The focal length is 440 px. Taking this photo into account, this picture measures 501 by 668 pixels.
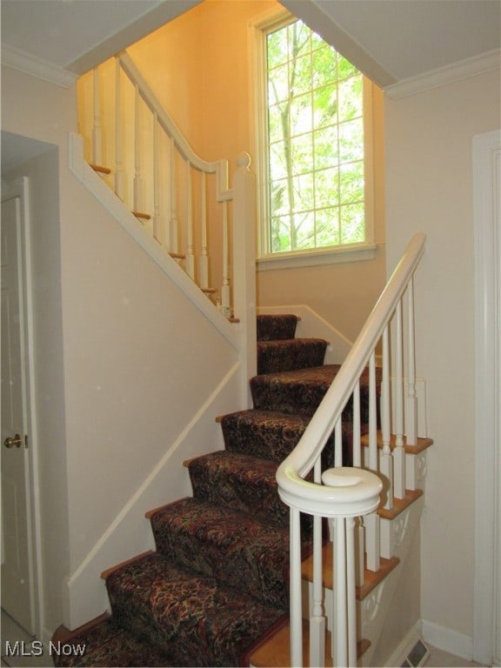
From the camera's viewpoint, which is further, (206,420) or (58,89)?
(206,420)

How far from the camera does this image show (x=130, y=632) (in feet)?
6.28

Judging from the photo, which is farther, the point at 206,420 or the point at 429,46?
the point at 206,420

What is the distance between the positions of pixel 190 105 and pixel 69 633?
4222 mm

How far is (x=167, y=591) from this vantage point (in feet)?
6.10

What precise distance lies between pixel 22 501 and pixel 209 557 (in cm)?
104

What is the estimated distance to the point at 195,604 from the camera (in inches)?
69.0

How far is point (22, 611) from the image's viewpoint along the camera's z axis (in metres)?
2.26

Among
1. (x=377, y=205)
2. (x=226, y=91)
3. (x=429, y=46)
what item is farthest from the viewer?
(x=226, y=91)

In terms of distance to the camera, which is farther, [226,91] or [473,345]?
[226,91]

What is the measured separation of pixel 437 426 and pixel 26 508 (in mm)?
2035

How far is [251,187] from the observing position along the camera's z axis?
2.68m

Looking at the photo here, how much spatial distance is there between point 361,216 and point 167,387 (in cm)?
205

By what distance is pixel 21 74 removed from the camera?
5.90 ft

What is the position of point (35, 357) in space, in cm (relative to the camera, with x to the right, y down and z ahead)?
(-104, 12, 214)

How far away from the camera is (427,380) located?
2064 millimetres

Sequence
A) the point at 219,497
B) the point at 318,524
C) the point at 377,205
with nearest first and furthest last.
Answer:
the point at 318,524
the point at 219,497
the point at 377,205

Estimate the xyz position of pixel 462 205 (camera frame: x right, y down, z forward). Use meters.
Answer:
(0.93, -0.56, 1.95)

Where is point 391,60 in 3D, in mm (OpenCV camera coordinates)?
(587, -1136, 1844)

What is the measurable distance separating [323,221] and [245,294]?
1328 mm

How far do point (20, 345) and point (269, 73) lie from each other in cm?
328

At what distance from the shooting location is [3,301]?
2.32 metres

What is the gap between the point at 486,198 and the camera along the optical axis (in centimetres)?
188
